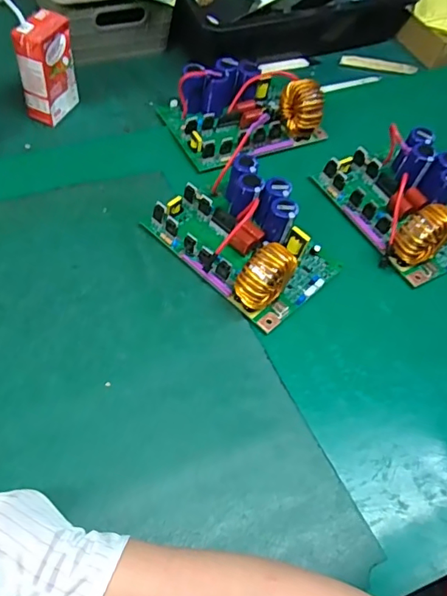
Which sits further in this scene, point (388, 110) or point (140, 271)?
point (388, 110)

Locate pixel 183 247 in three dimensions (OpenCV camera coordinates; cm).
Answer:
(-4.6, -5.4, 54.0)

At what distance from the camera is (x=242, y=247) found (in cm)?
54.7

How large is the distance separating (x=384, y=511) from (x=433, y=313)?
23.2cm

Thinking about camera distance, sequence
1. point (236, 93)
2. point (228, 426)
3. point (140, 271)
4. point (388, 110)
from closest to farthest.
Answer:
1. point (228, 426)
2. point (140, 271)
3. point (236, 93)
4. point (388, 110)

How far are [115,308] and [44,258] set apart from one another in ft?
0.32

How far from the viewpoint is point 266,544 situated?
375mm

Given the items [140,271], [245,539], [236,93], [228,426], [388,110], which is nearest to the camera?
[245,539]

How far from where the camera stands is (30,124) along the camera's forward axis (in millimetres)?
635

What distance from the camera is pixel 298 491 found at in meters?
0.41

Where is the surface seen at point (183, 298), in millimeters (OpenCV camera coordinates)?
(-45, 3, 511)

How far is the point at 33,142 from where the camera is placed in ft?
2.04

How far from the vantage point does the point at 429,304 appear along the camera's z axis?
0.56 m

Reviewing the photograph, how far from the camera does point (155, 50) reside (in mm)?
765

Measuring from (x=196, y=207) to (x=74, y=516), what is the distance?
1.204 ft

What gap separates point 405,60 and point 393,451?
0.66m

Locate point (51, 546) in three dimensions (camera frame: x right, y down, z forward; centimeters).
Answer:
(-11.8, 17.1, 30.0)

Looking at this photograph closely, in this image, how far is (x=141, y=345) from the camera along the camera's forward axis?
47.2cm

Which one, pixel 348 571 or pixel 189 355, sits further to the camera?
pixel 189 355

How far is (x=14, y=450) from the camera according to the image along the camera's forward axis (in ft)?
1.27

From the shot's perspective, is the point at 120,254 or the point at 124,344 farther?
the point at 120,254

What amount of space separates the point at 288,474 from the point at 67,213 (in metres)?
0.38

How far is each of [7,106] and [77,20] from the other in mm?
150
